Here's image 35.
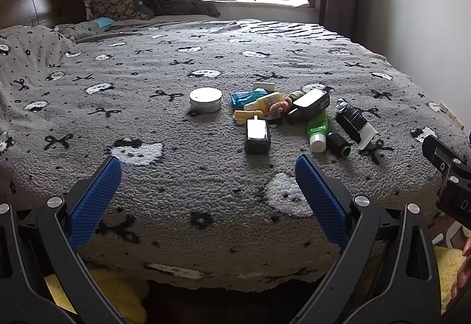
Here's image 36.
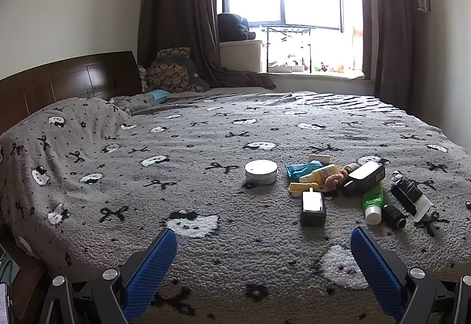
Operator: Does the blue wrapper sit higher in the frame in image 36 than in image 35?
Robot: no
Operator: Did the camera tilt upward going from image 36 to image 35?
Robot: no
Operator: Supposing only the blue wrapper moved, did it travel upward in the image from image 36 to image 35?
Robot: yes
